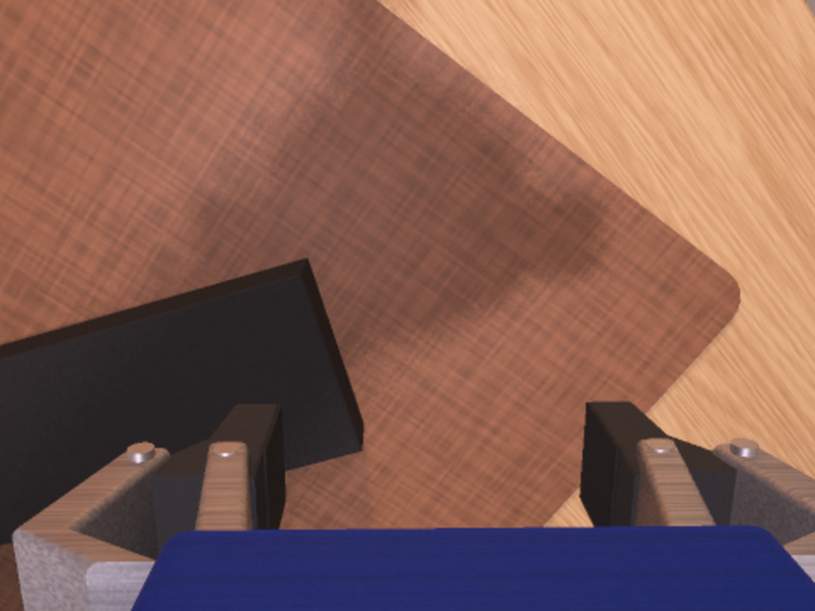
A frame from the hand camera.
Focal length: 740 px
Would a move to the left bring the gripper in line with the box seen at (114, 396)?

yes

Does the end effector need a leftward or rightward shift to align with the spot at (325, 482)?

Left!

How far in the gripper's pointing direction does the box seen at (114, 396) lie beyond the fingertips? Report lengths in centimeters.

Looks like 15.5 cm.

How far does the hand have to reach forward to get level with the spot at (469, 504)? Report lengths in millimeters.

185 mm more.

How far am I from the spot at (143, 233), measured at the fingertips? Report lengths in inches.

roughly 8.5 in

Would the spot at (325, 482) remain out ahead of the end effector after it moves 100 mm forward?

yes

